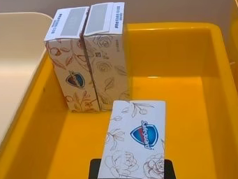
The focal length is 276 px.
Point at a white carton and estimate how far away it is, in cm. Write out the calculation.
Location: (135, 145)
Edges: (101, 162), (163, 164)
Size in pixels = sqrt((163 - 101)^2 + (164 - 162)^2) = 62 px
Physical size: about 3.4 cm
Distance = focal length * physical size / size in pixels = 276 * 3.4 / 62 = 15.1 cm
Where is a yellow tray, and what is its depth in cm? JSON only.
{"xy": [197, 122], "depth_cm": 29.4}
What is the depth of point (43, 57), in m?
0.271
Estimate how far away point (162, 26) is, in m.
0.303
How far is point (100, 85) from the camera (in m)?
0.285
